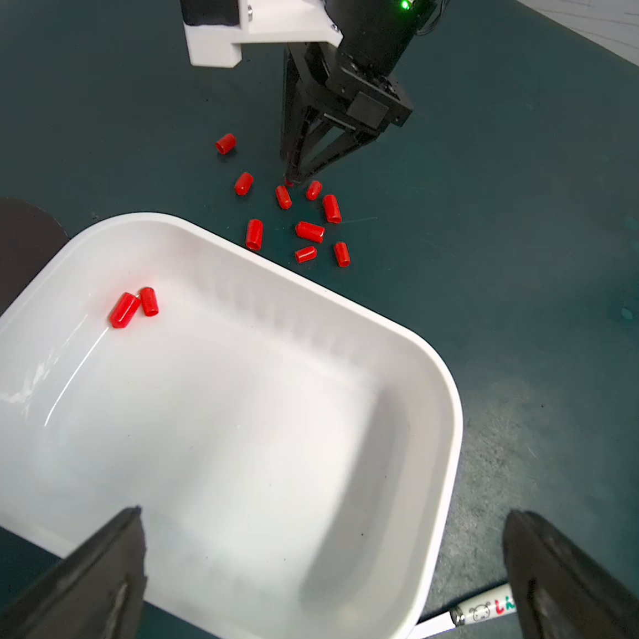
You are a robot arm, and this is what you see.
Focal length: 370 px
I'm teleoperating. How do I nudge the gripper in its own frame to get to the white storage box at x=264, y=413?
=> left by 4.5 centimetres, down by 7.7 centimetres, forward by 13.7 centimetres
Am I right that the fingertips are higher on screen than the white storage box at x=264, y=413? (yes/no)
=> no
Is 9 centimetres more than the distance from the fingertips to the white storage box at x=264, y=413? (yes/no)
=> no
